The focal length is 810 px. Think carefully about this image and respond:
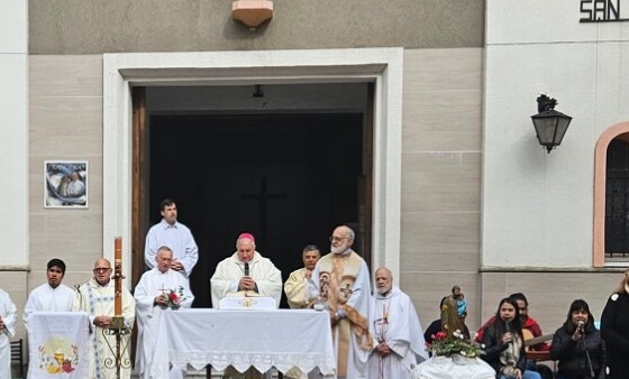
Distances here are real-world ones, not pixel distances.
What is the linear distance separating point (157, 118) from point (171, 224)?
6.01m

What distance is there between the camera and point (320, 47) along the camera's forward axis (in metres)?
9.52

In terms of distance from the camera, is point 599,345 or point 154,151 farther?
point 154,151

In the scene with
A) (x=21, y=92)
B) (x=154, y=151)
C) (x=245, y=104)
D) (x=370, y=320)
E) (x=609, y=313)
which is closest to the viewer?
(x=609, y=313)

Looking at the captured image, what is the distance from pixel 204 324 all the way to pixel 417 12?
4.35 metres

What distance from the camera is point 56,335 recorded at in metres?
8.10

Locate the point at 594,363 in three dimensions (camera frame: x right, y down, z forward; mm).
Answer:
(2674, 1667, 7617)

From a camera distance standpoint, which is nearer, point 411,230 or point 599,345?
point 599,345

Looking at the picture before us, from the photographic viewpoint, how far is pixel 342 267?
27.5ft

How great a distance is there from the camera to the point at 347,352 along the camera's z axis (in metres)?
8.34

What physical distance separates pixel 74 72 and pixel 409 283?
472cm

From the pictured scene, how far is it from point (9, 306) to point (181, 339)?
2.50 meters

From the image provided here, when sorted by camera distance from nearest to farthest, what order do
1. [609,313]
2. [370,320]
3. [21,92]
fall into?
1. [609,313]
2. [370,320]
3. [21,92]

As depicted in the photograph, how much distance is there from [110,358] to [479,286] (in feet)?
13.6

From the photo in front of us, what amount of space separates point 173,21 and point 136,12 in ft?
1.51

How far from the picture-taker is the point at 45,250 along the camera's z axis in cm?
983

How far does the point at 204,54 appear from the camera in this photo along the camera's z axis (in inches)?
380

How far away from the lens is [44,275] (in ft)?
32.3

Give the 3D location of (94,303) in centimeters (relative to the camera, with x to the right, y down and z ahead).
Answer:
(-233, 121, 868)

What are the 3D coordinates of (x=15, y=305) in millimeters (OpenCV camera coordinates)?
(-3469, 1348, 9533)

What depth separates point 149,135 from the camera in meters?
15.2

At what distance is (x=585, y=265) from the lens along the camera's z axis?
9.07 meters

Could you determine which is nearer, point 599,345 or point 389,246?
point 599,345
